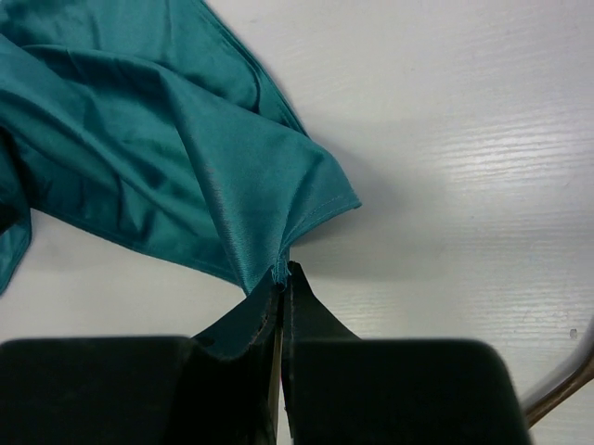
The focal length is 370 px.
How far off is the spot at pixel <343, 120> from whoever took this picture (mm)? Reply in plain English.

The estimated depth of the spot at pixel <343, 120> from the camera is 231 millimeters.

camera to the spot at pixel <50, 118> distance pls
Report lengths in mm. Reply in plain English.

In camera coordinates, the spot at pixel <50, 118> has a depth of 260 millimeters.

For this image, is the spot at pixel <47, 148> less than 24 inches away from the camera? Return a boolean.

true

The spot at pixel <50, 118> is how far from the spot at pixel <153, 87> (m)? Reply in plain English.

The straight-line distance between the spot at pixel <153, 87> and the spot at pixel <50, 118> is 0.082 meters.

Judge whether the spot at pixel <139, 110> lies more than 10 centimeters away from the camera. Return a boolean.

true

